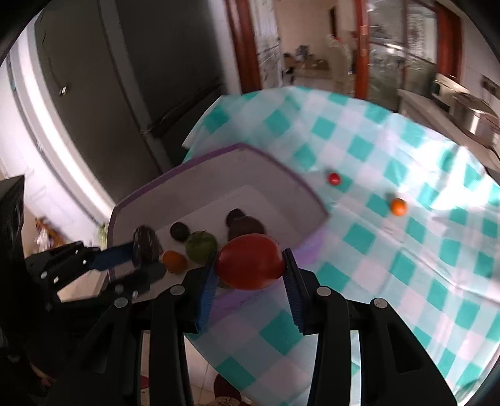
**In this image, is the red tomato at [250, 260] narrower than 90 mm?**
yes

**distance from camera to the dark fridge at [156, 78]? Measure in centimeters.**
The depth is 47.8 cm.

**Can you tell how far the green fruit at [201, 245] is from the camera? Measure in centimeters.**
Approximately 29.8 cm.

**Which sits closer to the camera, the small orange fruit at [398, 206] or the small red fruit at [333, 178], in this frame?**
I'd say the small orange fruit.

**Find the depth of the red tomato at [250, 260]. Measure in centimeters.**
About 9.8 cm.

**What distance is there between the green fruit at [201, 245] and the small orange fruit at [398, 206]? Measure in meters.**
Close to 0.406 m.

